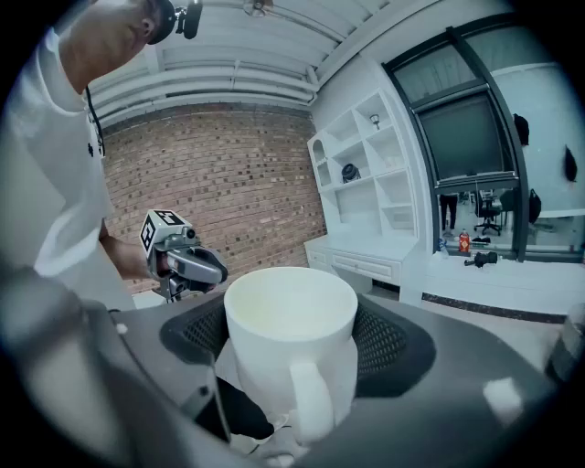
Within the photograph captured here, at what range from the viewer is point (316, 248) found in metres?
1.334

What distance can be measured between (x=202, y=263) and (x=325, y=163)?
153.1 cm

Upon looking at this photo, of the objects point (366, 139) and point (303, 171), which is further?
point (303, 171)

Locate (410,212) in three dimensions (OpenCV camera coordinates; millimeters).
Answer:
(1045, -163, 1002)

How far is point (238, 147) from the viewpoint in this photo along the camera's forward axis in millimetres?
1277

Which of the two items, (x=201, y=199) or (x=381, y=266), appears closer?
(x=381, y=266)

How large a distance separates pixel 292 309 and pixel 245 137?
5.587 ft

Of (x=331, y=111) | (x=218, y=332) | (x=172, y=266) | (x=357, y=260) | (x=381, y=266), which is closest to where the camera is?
(x=218, y=332)

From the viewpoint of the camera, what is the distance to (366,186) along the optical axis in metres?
1.342

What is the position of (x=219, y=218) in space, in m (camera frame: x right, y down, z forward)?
(-0.701, -0.123, 1.231)

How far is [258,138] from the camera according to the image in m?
1.372

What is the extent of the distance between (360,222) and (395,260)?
3.056 feet

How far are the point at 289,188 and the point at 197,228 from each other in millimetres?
1056

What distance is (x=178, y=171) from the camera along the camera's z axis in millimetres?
1023

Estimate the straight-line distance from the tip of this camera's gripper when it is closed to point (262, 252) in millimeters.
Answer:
1382

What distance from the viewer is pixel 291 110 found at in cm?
155.8

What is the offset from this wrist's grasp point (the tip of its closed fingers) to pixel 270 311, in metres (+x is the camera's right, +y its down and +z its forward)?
(-0.011, 0.008, -0.010)

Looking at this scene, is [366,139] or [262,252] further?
[262,252]

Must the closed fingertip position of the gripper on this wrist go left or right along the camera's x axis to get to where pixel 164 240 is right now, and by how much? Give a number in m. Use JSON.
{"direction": "left", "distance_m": 0.228}

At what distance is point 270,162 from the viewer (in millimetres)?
1452

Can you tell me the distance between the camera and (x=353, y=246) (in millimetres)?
1053

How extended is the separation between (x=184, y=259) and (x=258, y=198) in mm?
1285

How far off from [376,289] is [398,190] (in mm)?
1126

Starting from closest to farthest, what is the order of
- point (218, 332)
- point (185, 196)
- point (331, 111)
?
point (218, 332), point (185, 196), point (331, 111)

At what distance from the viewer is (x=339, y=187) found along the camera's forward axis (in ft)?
4.462

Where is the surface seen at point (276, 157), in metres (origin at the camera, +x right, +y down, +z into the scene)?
(-0.191, -0.848, 1.484)

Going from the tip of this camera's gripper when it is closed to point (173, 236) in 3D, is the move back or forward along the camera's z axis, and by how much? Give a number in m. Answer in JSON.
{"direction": "forward", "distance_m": 0.105}
